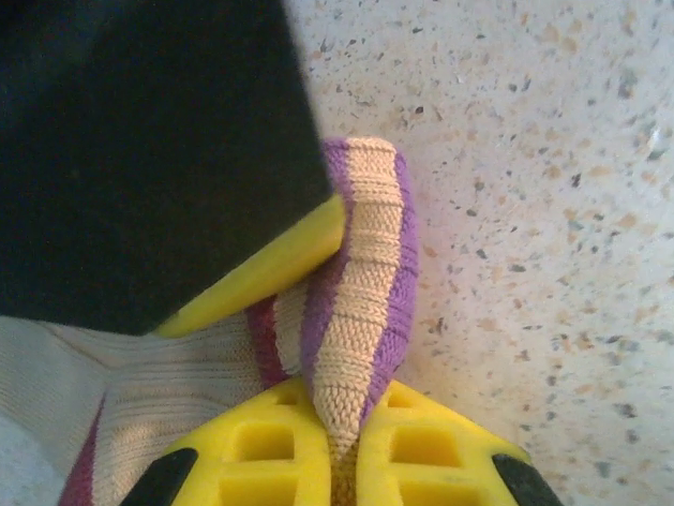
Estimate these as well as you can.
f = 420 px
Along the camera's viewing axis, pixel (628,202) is 8.4cm out.
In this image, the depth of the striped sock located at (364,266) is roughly 8.3cm.
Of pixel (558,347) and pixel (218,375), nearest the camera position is pixel (558,347).
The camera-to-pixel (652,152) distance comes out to 8.3cm.
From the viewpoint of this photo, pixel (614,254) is 8.4cm away.
